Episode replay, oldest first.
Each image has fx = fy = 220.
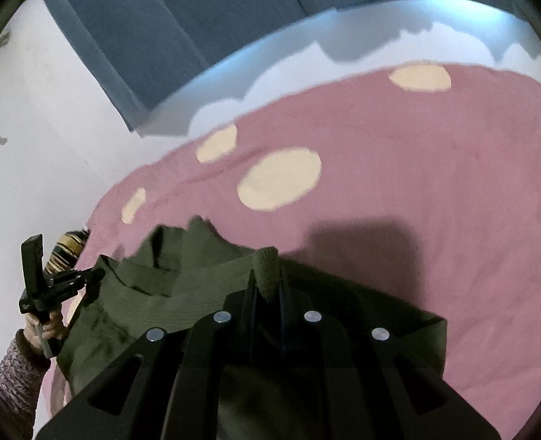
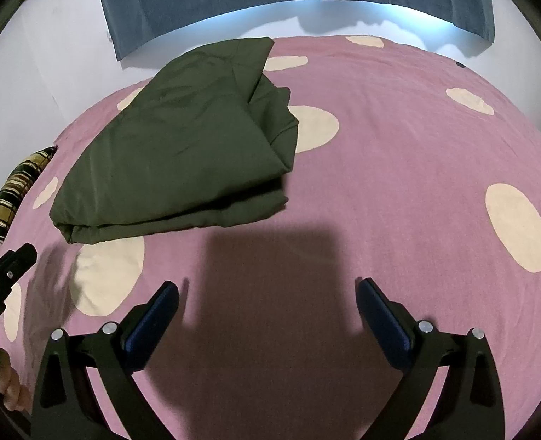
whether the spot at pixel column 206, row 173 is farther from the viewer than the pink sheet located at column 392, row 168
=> No
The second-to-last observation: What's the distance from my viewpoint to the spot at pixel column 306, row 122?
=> Maybe 26cm.
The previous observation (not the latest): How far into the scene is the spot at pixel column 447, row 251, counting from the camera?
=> That's 11cm.
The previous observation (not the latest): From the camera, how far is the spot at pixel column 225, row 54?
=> Around 37cm.
